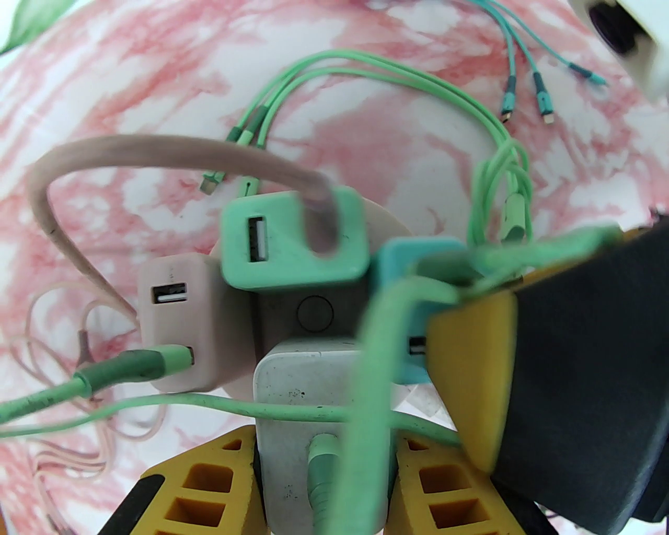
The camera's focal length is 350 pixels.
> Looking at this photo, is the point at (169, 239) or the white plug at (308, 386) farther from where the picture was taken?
point at (169, 239)
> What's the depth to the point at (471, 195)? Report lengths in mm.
166
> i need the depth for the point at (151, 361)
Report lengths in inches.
2.9
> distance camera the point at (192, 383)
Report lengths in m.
0.089
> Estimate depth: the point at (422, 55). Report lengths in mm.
176
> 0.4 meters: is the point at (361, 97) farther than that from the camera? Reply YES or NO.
NO
